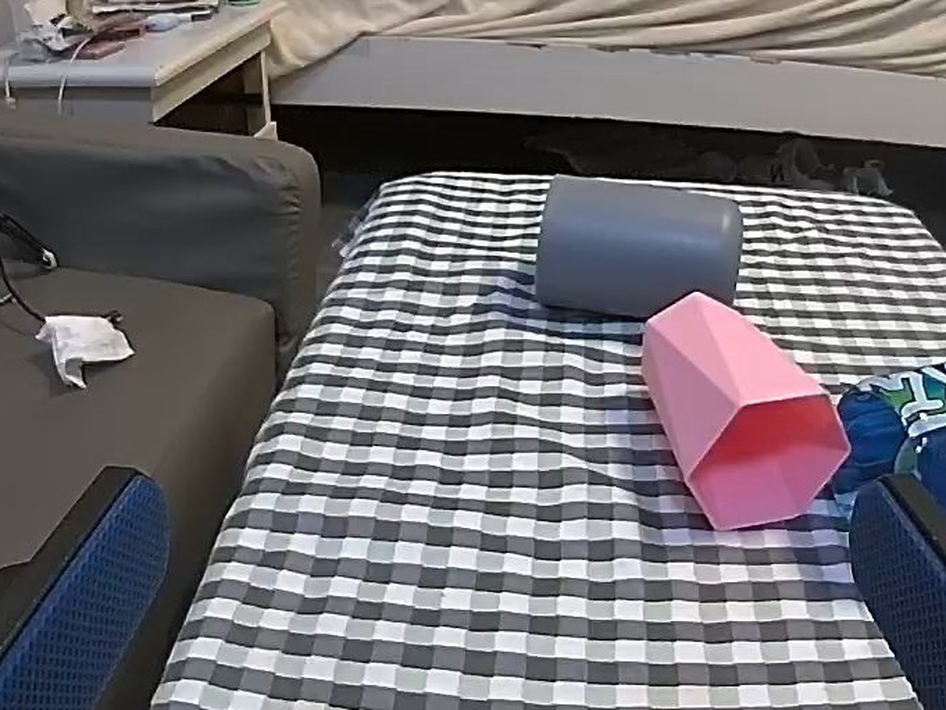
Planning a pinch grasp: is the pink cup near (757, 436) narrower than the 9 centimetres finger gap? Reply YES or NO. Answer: YES.
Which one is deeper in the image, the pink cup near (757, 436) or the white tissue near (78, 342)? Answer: white tissue
